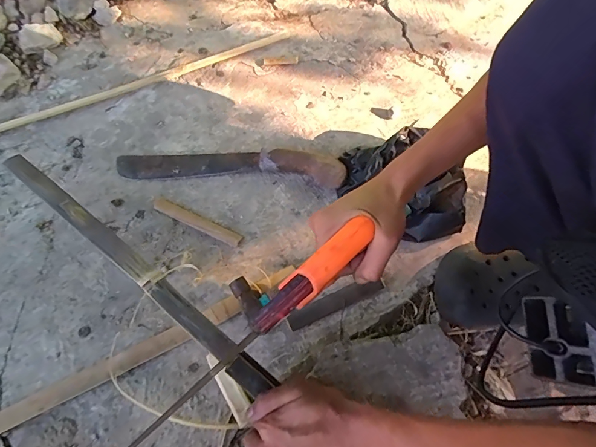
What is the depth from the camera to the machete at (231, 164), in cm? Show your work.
Edges: (116, 161), (346, 171)
Real span parallel to the image plane ≈ 39.2 cm
Apparent span = sqrt((346 - 116)^2 + (171 - 161)^2) = 230 px
Focal length ≈ 370 px
Distance = focal length * real span / apparent span = 370 * 39.2 / 230 = 63.1 cm
